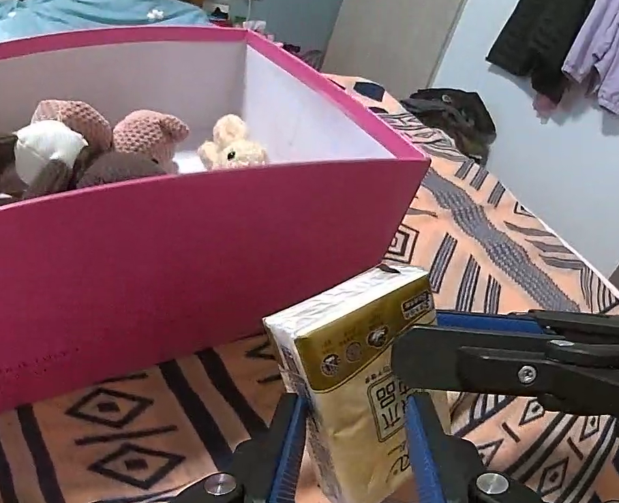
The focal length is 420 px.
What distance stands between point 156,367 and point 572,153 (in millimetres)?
1544

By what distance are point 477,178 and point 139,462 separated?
0.46 meters

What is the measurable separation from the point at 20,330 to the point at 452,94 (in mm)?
1645

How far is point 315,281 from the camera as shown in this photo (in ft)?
0.73

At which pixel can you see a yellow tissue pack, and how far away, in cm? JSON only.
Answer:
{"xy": [347, 350], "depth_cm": 11.5}

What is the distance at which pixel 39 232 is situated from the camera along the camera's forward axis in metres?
0.12

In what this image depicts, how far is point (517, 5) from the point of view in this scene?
1277 millimetres

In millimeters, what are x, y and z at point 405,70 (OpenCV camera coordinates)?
(446, -905, 1909)

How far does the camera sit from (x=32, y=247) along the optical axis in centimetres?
11.6

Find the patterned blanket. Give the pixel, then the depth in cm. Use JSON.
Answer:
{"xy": [116, 431], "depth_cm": 16.3}

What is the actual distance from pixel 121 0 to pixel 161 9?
173mm

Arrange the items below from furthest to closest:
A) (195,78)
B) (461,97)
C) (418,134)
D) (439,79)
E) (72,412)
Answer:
(439,79)
(461,97)
(418,134)
(195,78)
(72,412)

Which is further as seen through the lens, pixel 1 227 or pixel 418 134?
pixel 418 134

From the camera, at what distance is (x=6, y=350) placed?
0.13 m

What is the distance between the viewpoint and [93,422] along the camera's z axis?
0.532 feet

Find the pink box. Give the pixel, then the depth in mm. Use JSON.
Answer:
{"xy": [116, 295], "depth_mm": 152}

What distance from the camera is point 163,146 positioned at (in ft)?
0.90

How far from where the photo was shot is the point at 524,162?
1464 millimetres

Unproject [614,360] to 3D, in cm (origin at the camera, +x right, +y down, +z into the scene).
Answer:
(8.3, 2.8, 9.1)

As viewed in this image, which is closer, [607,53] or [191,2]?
[607,53]
